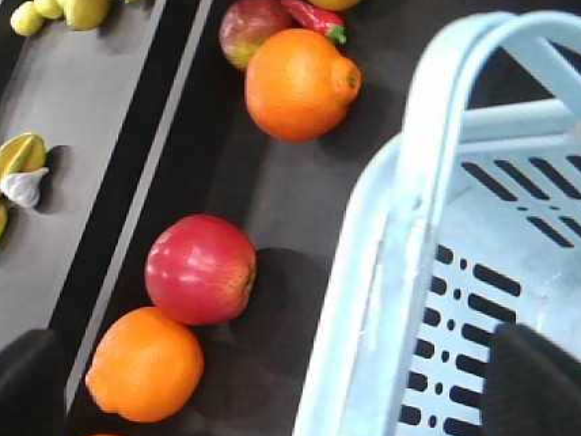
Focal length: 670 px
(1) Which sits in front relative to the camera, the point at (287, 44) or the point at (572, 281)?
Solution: the point at (572, 281)
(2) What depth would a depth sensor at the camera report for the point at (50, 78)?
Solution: 115.8 centimeters
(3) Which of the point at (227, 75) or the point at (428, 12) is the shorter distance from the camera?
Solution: the point at (428, 12)
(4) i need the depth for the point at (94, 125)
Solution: 96.1 centimeters
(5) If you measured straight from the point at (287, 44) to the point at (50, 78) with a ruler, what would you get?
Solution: 75.5 centimeters
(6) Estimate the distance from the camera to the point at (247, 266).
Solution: 55.7 centimeters
